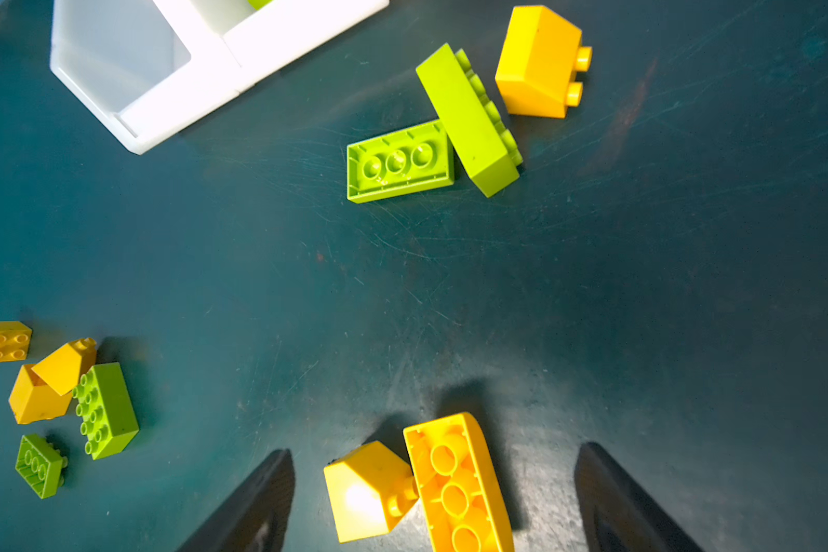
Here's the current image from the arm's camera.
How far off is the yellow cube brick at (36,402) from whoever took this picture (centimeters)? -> Approx. 31.8 cm.
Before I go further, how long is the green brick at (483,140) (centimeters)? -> Approx. 7.0 cm.
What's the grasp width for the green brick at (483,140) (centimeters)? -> Approx. 2.4 cm.
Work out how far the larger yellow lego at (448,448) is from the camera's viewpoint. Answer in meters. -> Approx. 0.162 m.
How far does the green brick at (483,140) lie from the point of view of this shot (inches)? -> Approx. 6.3 in.
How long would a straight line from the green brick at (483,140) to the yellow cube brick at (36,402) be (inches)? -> Approx. 17.4 in.
